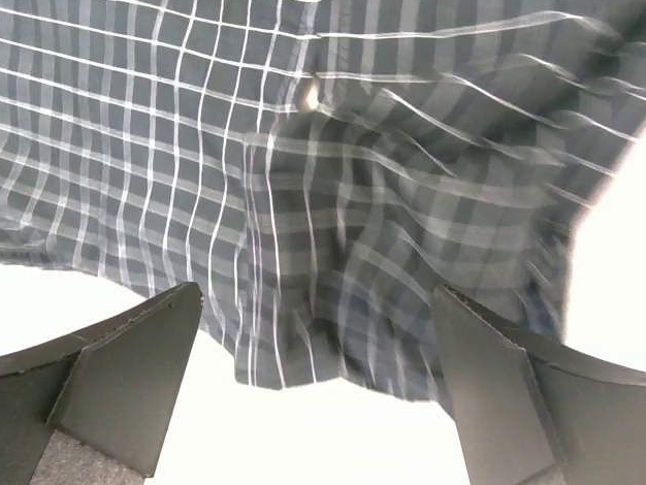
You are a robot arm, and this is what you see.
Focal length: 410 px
In this picture, how far from the camera is pixel [76, 440]?
[a] 3.1 inches [b] 1.7 inches
[a] 3.1 inches
How distant is pixel [52, 299] from pixel [76, 440]?
[a] 14.3 inches [b] 24.8 inches [c] 8.3 inches [d] 4.8 inches
[a] 14.3 inches
Tell me the distance from the viewpoint to pixel [156, 315].
[a] 4.5 inches [b] 9.1 inches
[a] 4.5 inches
